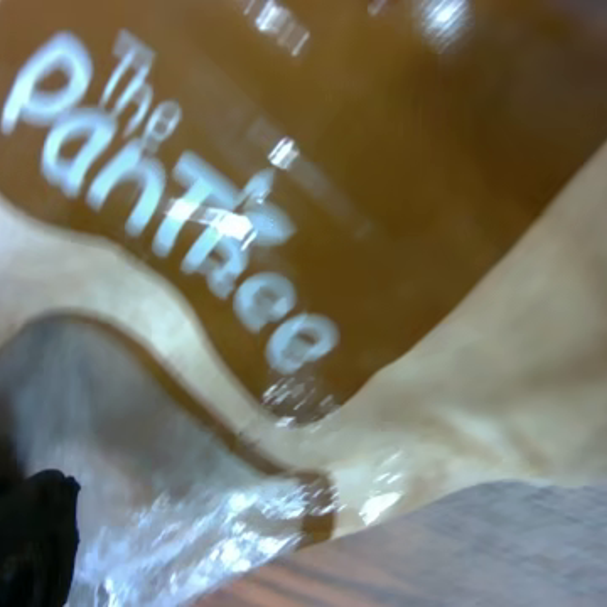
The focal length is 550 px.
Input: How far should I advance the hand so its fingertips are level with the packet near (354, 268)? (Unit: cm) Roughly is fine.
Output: approximately 2 cm
